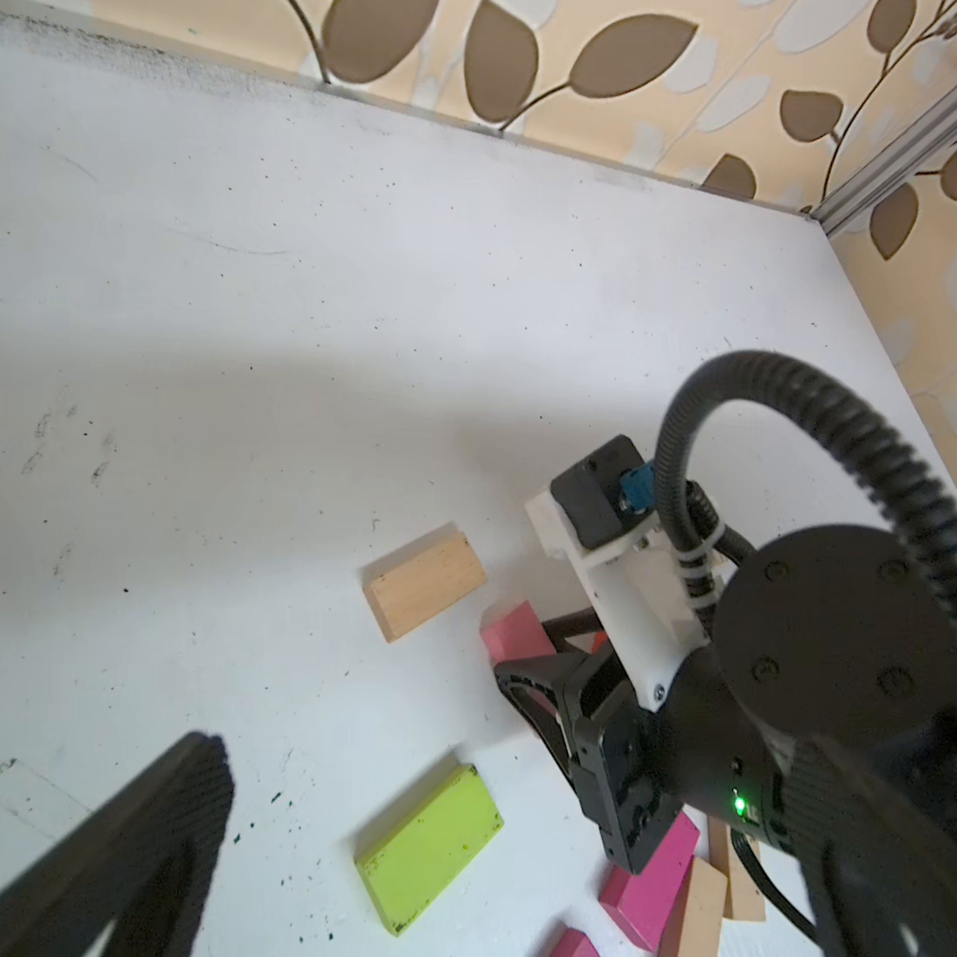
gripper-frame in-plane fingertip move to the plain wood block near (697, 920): right by 9.4 centimeters / down by 25.0 centimeters
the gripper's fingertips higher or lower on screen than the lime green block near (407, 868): higher
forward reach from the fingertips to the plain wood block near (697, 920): 9.6 centimeters
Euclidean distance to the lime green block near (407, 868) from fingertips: 19.5 centimeters
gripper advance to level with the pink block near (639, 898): 9.6 centimeters
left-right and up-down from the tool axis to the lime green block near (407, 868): left by 4.4 centimeters / down by 17.4 centimeters
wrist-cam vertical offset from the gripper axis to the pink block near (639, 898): down by 23.1 centimeters
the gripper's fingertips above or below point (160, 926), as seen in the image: above
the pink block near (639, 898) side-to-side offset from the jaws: right by 6.2 centimeters
